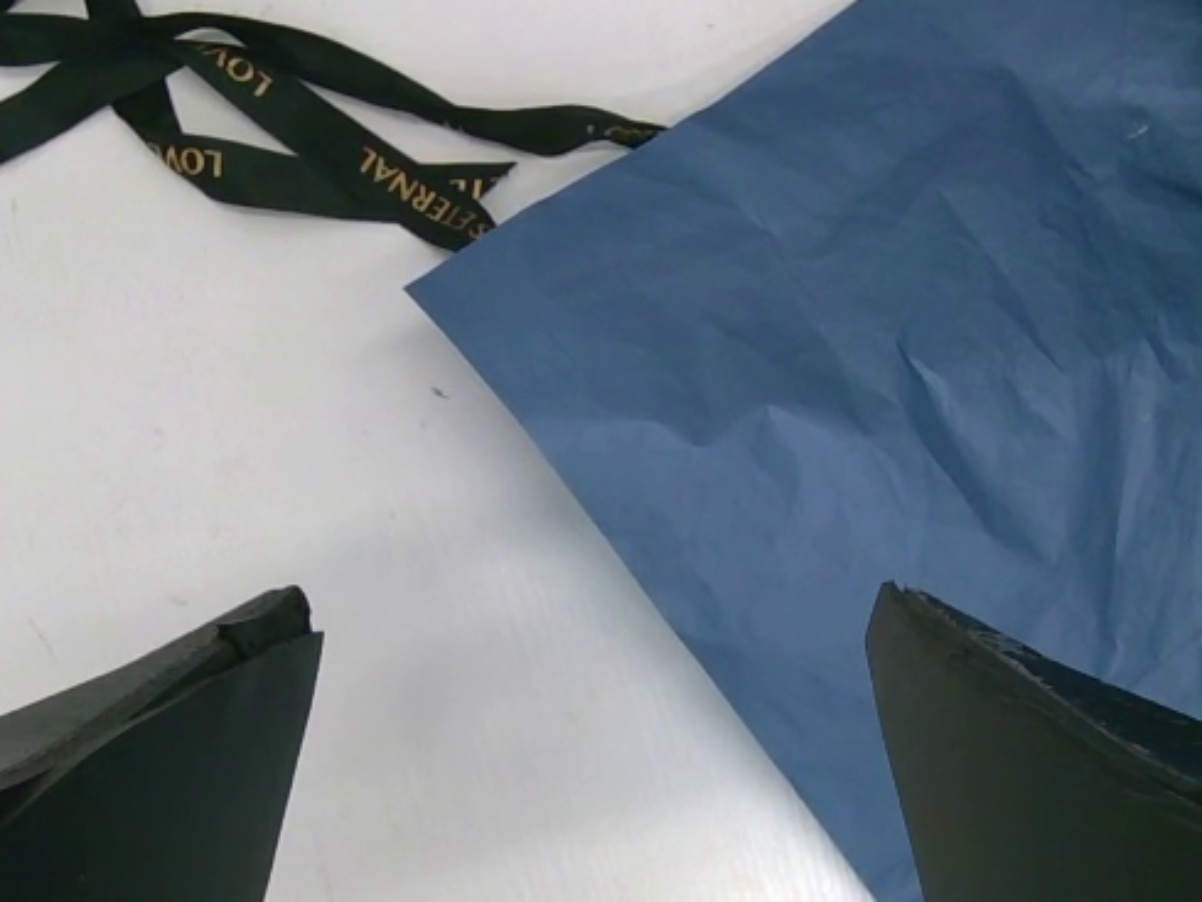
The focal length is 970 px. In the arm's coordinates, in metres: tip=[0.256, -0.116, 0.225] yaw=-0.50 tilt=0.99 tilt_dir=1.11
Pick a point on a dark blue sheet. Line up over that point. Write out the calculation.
Dark blue sheet: at (954, 313)
Spot straight below the gripper: (635, 605)
Offset right in the image: about 0.116 m
Offset up in the image: about 0.104 m
Image right, in the arm's axes = (cos(yaw), sin(yaw)) = (cos(-0.50), sin(-0.50)) = (0.878, -0.479)
Image up, in the arm's axes = (-sin(yaw), cos(yaw)) = (0.479, 0.878)
Move = offset right * image right + offset up * image up = 0.116 * (0.878, -0.479) + 0.104 * (0.479, 0.878) = (0.152, 0.036) m
Goal = tip + move = (0.256, -0.116) + (0.152, 0.036) = (0.408, -0.080) m
Distance to move = sqrt(0.152^2 + 0.036^2) = 0.156 m
Lined up before moving (within 0.02 m)? 0.156 >= 0.02, so no
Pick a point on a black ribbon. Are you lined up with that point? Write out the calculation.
Black ribbon: at (114, 55)
Spot straight below the gripper: (635, 605)
Offset right in the image: about -0.212 m
Offset up in the image: about 0.221 m
Image right, in the arm's axes = (cos(yaw), sin(yaw)) = (cos(-0.50), sin(-0.50)) = (0.878, -0.479)
Image up, in the arm's axes = (-sin(yaw), cos(yaw)) = (0.479, 0.878)
Move = offset right * image right + offset up * image up = -0.212 * (0.878, -0.479) + 0.221 * (0.479, 0.878) = (-0.080, 0.296) m
Goal = tip + move = (0.256, -0.116) + (-0.080, 0.296) = (0.176, 0.180) m
Distance to move = sqrt((-0.080)^2 + 0.296^2) = 0.307 m
Lined up (within 0.02 m)? 0.307 >= 0.02, so no
